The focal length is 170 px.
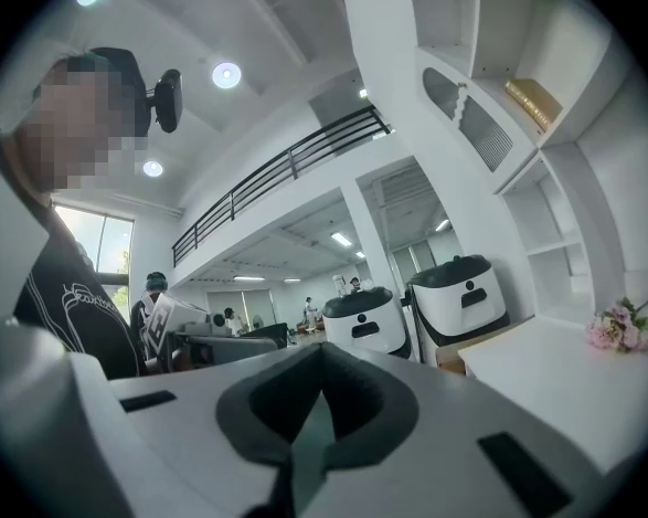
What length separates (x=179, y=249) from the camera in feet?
12.986

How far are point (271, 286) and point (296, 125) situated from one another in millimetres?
5471

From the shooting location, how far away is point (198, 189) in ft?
12.304

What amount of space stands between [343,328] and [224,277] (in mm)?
5134

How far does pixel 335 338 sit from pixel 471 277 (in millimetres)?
897

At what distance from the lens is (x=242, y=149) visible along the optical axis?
3.193 m

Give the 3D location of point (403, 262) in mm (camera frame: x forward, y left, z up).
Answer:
(5604, -2821, -110)

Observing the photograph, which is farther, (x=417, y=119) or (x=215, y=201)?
(x=215, y=201)

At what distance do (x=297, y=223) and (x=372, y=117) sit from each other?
222.2 centimetres

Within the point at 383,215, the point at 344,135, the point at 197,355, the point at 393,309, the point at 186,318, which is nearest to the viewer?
the point at 197,355

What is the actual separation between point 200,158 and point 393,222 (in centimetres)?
555.0

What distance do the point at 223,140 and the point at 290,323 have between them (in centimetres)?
614.3

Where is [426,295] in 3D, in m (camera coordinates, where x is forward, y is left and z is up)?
(0.915, -0.628, -0.220)

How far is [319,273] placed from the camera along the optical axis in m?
5.913

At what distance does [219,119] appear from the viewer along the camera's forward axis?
291.6cm

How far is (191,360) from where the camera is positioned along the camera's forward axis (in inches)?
5.47

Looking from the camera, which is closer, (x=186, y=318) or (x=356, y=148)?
(x=186, y=318)

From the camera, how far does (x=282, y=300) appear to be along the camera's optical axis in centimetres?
620.1

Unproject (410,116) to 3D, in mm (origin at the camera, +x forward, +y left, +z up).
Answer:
(1210, -820, 1363)

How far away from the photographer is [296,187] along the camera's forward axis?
222.4 cm

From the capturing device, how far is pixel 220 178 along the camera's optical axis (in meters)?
3.399

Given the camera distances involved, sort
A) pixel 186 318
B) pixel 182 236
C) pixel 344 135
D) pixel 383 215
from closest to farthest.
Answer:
pixel 186 318, pixel 344 135, pixel 383 215, pixel 182 236

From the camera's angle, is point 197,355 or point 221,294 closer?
point 197,355
